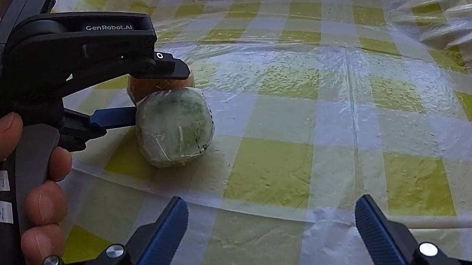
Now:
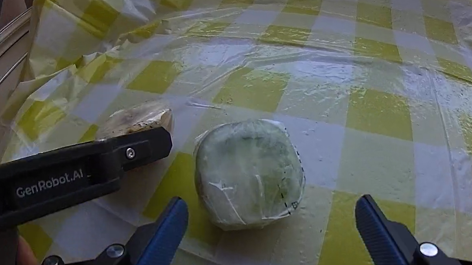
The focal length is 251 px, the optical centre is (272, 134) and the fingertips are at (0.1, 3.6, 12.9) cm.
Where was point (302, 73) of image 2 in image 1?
[231, 61]
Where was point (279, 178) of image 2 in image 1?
[194, 128]
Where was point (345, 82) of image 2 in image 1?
[264, 64]
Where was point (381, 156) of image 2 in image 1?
[285, 111]
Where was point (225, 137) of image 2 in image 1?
[158, 101]
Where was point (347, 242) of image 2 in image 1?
[250, 172]
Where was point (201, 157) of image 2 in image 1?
[141, 116]
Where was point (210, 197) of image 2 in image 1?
[146, 143]
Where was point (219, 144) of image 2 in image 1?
[153, 106]
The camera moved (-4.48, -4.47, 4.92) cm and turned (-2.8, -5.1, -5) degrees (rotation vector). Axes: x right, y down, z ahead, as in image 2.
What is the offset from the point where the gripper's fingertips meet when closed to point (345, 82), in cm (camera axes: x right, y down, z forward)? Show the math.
Same point in image 1: (264, 64)
Lens distortion: small
Corrected for the turn = (264, 64) rotated by (2.8, 5.1, 5) degrees = (293, 51)
Shift in x = 293 − 345 = -52 px
Pixels from centre = 293 − 272 = 21 px
Depth = (focal length × move right − pixels from centre × move ahead) ÷ shift = (251 × (-4.48) − 21 × 4.92) ÷ (-52) = (-1124.48 − 103.32) ÷ (-52) = -1227.8 ÷ (-52) = 23.6 cm
Right of the camera ≈ 7.1 cm
Down from the camera ≈ -5.1 cm
From the fingertips = (right, down, depth) − fingertips = (7.1, -5.1, 23.6) − (0.1, 3.6, 12.9) = (7.0, -8.7, 10.7) cm
If I closed now, would that point be between the fingertips? no
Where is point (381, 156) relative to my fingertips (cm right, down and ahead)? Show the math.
Same point in image 1: (285, 111)
Lens distortion: too large to triangulate
Estimated depth ≈ 16.8 cm
Right of the camera ≈ 7.8 cm
Down from the camera ≈ 1.5 cm
From the fingertips = (right, down, depth) − fingertips = (7.8, 1.5, 16.8) − (0.1, 3.6, 12.9) = (7.7, -2.1, 3.9) cm
If I closed now, would that point be between the fingertips? no
